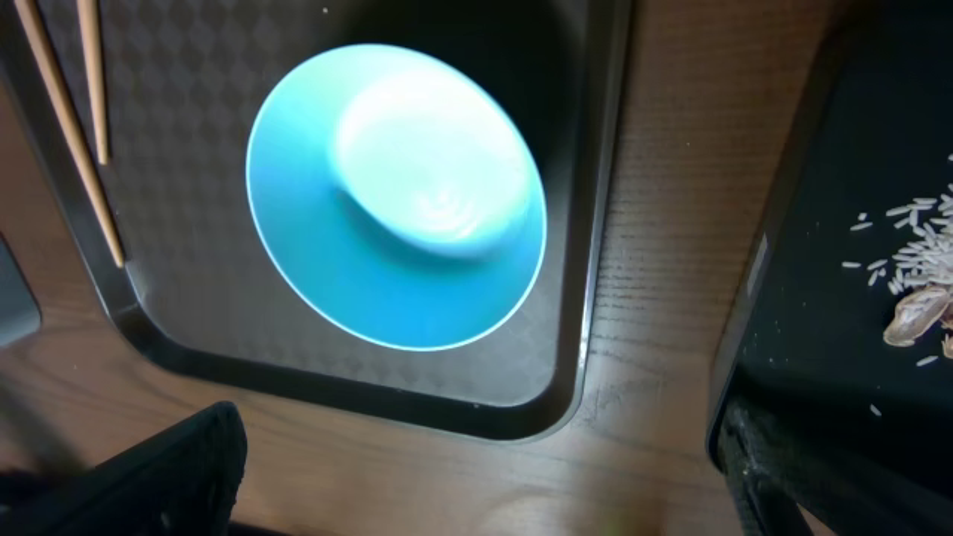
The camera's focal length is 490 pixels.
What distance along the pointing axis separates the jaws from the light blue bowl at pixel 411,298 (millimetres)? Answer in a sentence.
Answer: Along where the gripper points, the separation between its tips and the light blue bowl at pixel 411,298 is 127 millimetres.
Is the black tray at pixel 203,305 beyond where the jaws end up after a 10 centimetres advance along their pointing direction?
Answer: Yes.
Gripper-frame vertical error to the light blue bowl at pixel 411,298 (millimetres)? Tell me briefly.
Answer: Move the gripper 36 millimetres down.
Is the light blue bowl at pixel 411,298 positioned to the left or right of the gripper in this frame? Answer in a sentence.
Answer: For alignment with the light blue bowl at pixel 411,298, the direction of travel is left.
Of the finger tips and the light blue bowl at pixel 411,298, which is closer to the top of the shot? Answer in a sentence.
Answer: The light blue bowl at pixel 411,298 is nearer the top of the shot than the finger tips.
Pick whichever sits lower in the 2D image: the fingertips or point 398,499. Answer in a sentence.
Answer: In the 2D image, point 398,499 appears lower than the fingertips.
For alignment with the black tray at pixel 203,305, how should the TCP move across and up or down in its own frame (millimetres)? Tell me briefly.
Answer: Shift 169 millimetres left and 76 millimetres down.
